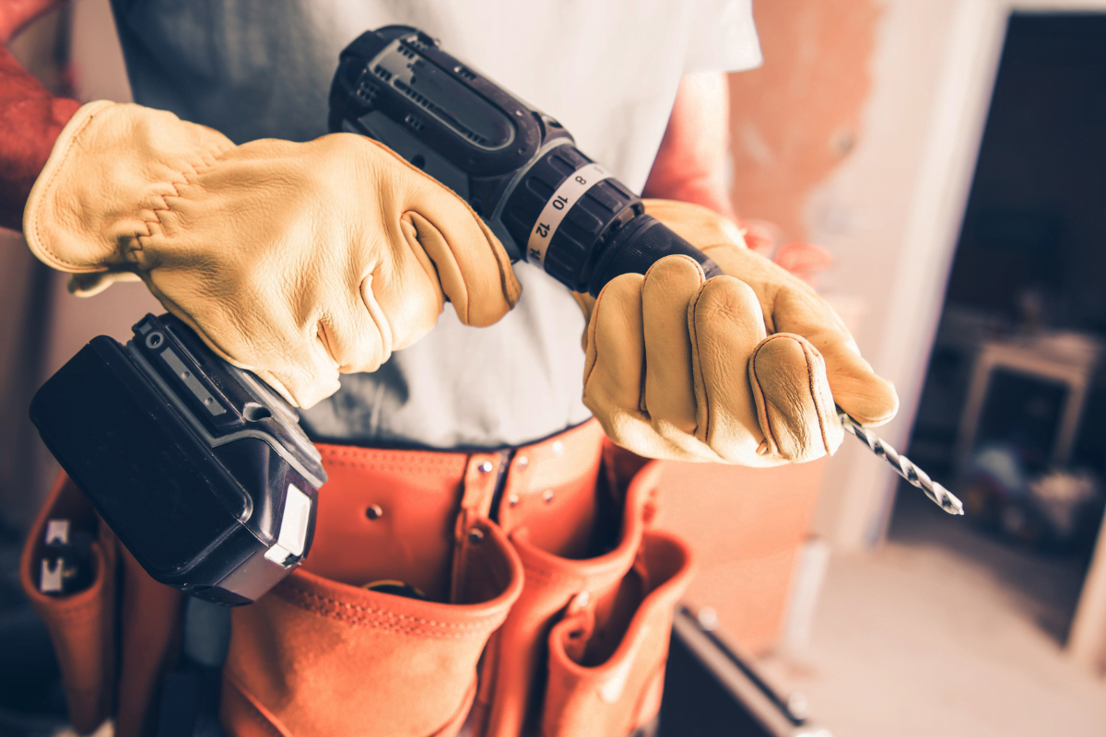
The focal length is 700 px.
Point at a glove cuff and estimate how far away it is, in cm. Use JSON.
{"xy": [111, 184], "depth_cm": 26.8}
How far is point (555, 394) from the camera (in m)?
0.383
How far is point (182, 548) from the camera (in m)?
0.256
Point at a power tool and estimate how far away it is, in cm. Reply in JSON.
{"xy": [236, 428], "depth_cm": 26.6}
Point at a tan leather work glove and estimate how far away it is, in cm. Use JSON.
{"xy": [266, 239], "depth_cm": 26.5}
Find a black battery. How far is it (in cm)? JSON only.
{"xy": [186, 459], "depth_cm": 26.1}
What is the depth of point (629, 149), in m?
0.377
